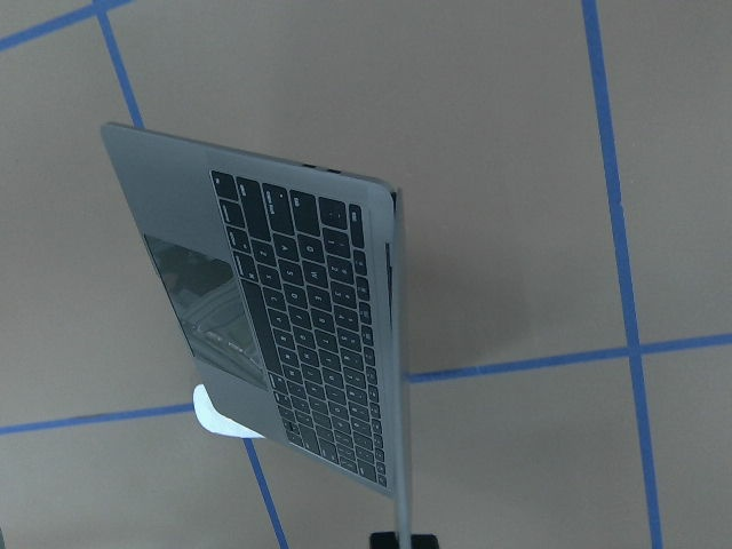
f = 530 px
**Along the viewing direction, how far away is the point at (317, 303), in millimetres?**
293 millimetres

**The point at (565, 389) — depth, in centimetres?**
49.7 centimetres

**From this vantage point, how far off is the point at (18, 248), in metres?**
0.573 metres

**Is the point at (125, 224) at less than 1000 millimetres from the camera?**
yes

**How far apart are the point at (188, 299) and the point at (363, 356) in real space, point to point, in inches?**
5.4 inches

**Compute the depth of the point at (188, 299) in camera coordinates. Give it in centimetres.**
36.2 centimetres

